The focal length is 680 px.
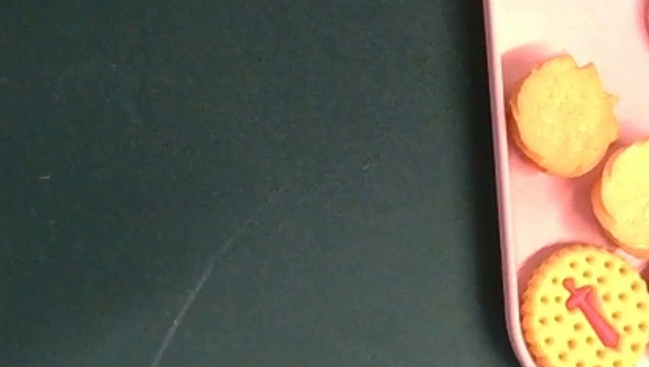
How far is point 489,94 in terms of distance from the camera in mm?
235

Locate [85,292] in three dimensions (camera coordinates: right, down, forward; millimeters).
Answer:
(-74, 34, 220)

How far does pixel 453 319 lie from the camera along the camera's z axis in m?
0.23

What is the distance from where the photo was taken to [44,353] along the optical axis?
0.712ft

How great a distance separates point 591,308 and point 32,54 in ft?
0.67

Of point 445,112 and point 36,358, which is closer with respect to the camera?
point 36,358

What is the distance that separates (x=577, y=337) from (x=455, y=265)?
4.8cm

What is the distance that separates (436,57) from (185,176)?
0.10 m

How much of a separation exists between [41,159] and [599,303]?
0.625 feet

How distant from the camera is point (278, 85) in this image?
0.770 ft

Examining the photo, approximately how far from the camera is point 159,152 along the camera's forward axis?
0.23 metres

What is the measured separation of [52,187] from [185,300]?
55mm

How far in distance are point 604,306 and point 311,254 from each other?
0.10m

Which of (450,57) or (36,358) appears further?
(450,57)

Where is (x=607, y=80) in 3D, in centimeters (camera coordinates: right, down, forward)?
(10.6, -3.8, 24.6)

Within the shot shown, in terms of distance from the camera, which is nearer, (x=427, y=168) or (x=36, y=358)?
(x=36, y=358)

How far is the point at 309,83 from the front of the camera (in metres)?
0.24

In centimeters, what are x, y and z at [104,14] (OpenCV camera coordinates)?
(-7.2, -5.6, 23.1)

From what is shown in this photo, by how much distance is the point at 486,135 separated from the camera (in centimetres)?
24.1

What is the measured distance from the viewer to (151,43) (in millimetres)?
231

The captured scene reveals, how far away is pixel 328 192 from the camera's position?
23.2cm
